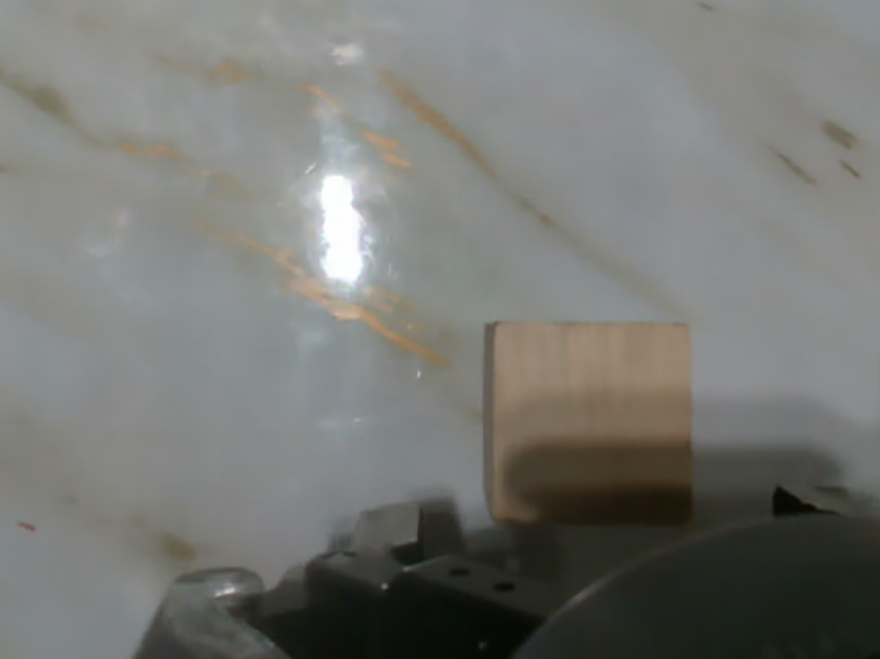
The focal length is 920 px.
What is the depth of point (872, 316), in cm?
27.8
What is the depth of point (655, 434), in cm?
22.8
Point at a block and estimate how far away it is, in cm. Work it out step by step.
Location: (588, 381)
Edges: (485, 422), (690, 425)
Apparent size = √((690 − 485)² + (425 − 422)²) = 205 px
Real size ≈ 5.0 cm
Distance = focal length × real size / apparent size = 920 × 5.0 / 205 = 22.4 cm
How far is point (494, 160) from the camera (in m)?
0.279
